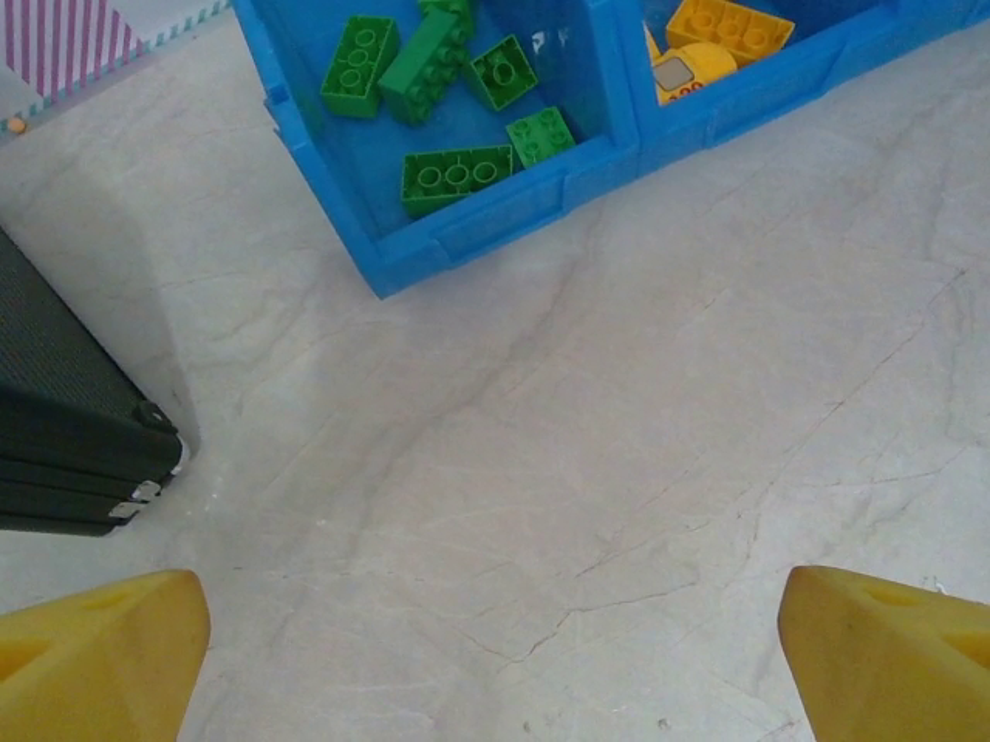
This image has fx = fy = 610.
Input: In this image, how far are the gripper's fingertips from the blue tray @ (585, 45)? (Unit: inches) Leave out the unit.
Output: 10.4
